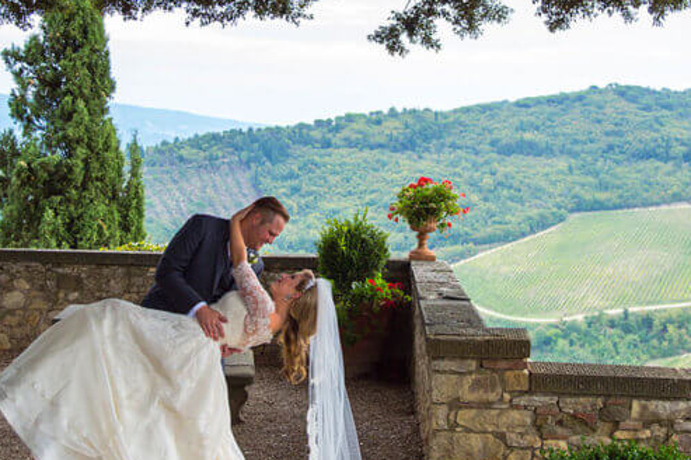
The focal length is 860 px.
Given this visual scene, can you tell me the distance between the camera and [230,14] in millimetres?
7900

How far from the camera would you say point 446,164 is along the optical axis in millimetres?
35104

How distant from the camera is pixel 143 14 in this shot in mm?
7552

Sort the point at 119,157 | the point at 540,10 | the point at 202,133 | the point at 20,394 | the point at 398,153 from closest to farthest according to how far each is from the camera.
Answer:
the point at 20,394 → the point at 540,10 → the point at 119,157 → the point at 202,133 → the point at 398,153

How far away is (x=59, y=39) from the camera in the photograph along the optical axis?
12.2 m

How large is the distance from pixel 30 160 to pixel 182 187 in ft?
40.2

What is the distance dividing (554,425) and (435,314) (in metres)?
1.09

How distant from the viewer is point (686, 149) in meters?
38.1

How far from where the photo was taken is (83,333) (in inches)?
173

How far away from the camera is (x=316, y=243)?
9058 millimetres

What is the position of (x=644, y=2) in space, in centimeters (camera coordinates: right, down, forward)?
(238, -181, 664)

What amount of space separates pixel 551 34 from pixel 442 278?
8.04 ft

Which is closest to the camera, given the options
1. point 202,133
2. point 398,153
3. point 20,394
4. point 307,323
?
point 20,394

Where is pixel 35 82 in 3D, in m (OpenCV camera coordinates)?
(-4.36, -2.10, 12.29)

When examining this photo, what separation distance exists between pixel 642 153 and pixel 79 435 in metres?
36.8

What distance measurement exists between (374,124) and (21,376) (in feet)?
95.1

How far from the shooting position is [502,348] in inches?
196

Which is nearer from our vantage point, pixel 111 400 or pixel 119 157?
pixel 111 400

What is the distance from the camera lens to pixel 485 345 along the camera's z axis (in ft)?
16.3

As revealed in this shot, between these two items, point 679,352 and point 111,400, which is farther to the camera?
point 679,352

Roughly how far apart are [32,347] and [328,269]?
4465 mm

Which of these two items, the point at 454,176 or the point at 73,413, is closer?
the point at 73,413

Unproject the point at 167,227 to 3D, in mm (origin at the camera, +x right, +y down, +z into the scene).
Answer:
(-4682, -83, 23089)
